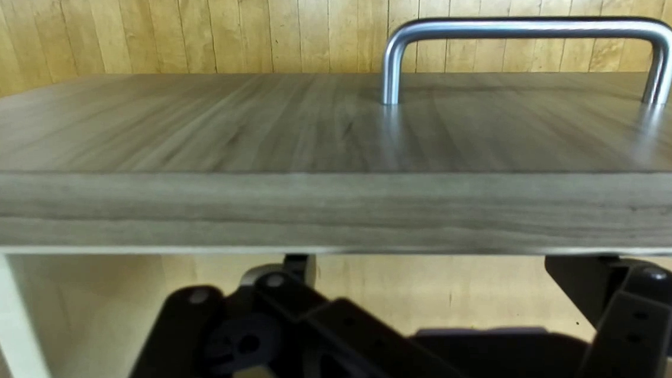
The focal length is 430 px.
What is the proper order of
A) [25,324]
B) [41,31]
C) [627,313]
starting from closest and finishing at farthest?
[627,313] < [25,324] < [41,31]

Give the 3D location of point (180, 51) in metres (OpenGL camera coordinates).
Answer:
(-0.312, 0.278, -0.882)

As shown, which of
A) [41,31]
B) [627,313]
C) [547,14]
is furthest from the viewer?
[41,31]

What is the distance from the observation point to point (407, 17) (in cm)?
83.8

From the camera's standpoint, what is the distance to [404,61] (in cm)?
84.7

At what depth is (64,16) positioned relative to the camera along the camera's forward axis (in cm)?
86.9

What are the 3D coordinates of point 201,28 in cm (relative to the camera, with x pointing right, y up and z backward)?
(-26.5, 31.8, -86.3)

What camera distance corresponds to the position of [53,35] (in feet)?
2.902

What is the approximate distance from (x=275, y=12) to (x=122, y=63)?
335mm

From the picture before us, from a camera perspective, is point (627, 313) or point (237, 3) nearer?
point (627, 313)

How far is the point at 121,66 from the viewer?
2.951 feet

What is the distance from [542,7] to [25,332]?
3.043 ft

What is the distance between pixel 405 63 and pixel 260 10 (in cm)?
30.1

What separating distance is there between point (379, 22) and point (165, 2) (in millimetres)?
418

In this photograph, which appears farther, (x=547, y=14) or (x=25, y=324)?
(x=547, y=14)

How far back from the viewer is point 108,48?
888 mm

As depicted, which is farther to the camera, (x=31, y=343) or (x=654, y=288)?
(x=31, y=343)

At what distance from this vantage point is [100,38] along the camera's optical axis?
0.881 metres

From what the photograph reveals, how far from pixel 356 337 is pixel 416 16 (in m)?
0.848

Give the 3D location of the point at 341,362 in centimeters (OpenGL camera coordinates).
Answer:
(0.1, -3.4, -8.5)

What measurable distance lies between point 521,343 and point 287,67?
0.852 metres

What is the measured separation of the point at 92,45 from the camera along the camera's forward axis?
88.7cm

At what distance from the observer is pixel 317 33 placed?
0.855m
